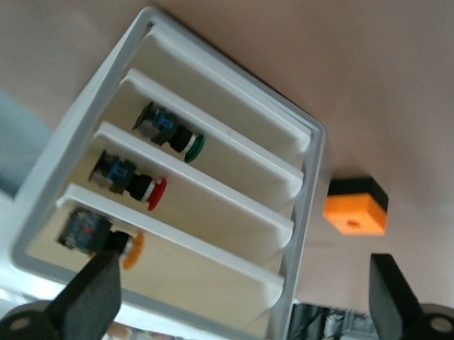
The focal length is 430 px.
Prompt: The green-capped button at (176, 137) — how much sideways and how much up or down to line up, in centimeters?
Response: left 9.9 cm; up 0.9 cm

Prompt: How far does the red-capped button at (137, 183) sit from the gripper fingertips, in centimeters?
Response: 32.5 cm

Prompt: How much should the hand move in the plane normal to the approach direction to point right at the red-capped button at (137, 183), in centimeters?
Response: left 13.6 cm; down 3.6 cm

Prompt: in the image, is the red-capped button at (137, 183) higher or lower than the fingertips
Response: higher

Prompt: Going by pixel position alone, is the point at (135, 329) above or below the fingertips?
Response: below

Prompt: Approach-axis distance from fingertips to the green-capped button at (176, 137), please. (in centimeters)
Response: 32.6 cm

